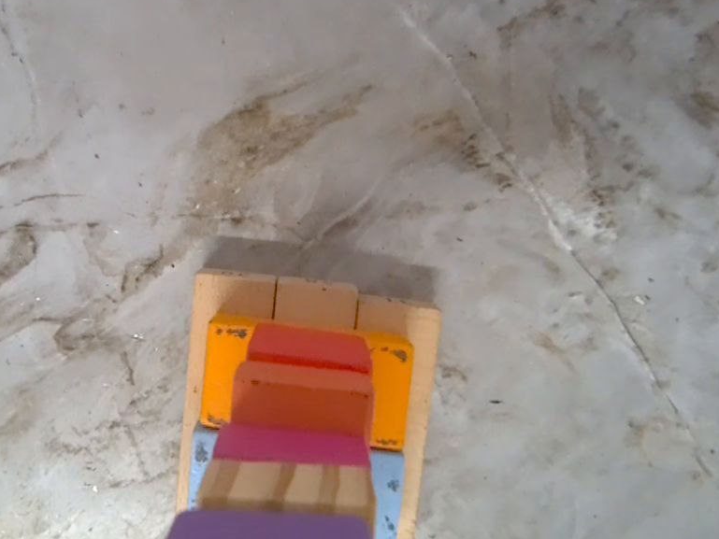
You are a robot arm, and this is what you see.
From the viewpoint of this photo, the spot at <355, 15> is 19.6 cm away.
The spot at <122, 381> appears at a camera distance of 20.0 cm.
The depth at the spot at <150, 288> is 19.8 cm.
The spot at <278, 205> sits 19.9 cm from the camera.
The spot at <194, 200> has a depth from the camera of 19.7 cm.
The segment joining the spot at <194, 200> and the spot at <122, 381> has a length of 6.1 cm.
